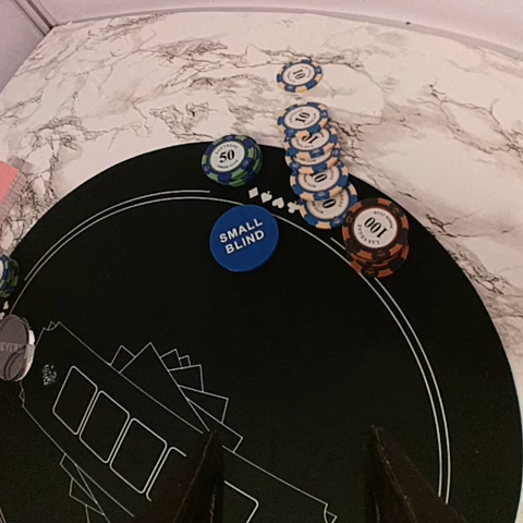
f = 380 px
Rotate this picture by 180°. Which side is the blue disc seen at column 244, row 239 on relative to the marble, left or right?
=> right
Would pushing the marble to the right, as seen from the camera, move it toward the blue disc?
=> no
